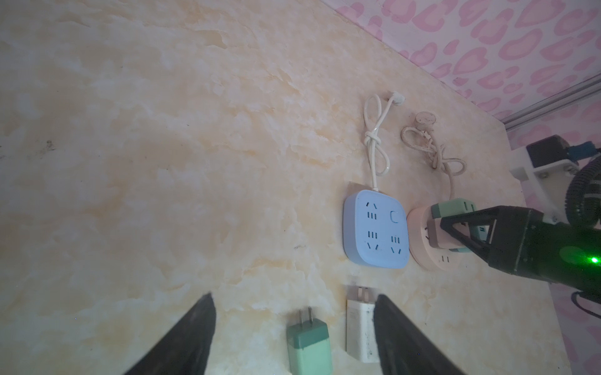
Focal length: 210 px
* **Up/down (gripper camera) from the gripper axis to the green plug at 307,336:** down
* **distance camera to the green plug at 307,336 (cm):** 21.8
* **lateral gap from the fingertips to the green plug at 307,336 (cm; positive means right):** 1.8
